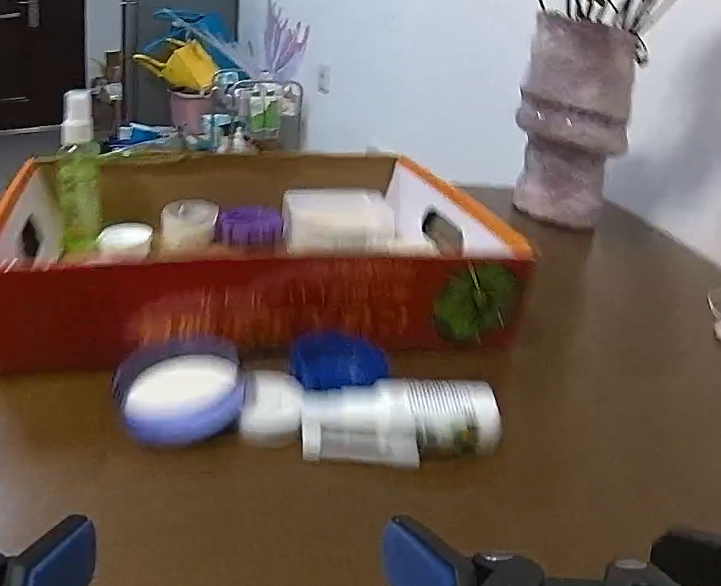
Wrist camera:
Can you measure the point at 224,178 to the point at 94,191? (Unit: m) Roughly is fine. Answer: 0.11 m
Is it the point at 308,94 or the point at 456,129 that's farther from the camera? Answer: the point at 308,94
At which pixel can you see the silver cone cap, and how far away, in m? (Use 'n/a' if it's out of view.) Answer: n/a
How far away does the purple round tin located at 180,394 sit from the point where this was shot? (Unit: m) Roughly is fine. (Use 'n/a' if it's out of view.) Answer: 0.28 m
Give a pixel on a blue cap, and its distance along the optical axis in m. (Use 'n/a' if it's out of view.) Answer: 339,360, 0.32 m
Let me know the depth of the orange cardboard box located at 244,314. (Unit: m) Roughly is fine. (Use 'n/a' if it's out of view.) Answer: 0.33 m
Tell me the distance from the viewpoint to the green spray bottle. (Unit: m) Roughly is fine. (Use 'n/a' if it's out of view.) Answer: 0.43 m
